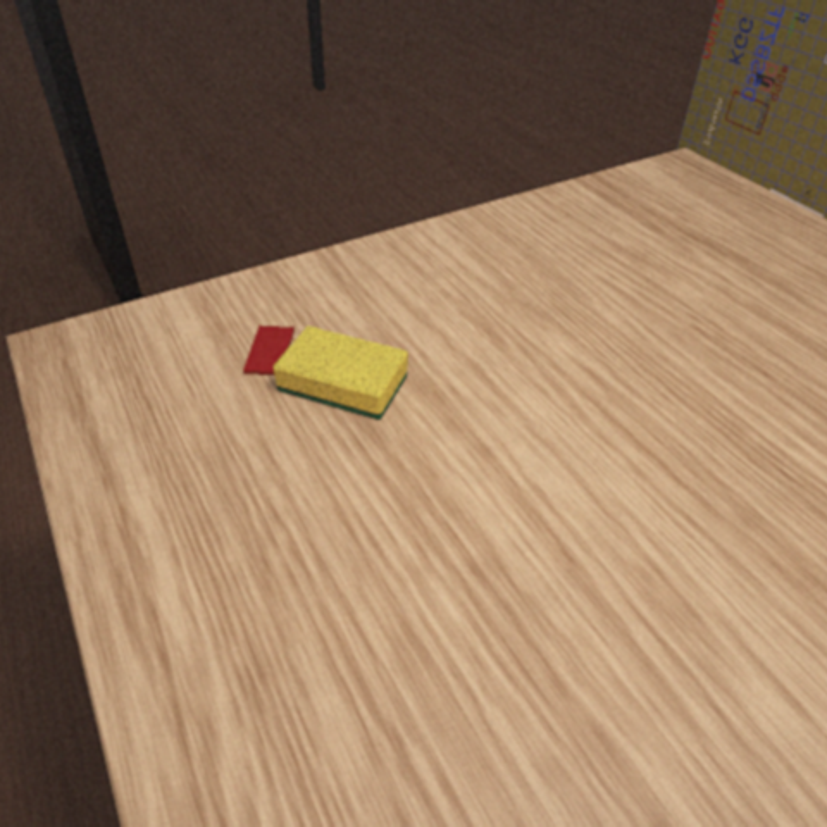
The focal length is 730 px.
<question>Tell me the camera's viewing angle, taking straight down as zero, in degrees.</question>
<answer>46°.</answer>
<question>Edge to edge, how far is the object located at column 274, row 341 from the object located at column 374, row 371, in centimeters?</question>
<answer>0.5 cm.</answer>
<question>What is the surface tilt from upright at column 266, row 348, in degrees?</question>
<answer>90°.</answer>
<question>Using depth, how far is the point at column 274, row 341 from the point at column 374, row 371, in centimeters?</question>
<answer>11.2 cm.</answer>
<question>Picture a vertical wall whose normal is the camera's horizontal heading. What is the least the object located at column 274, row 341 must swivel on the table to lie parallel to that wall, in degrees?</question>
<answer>86°.</answer>
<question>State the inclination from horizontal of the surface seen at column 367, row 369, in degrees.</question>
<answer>0°.</answer>
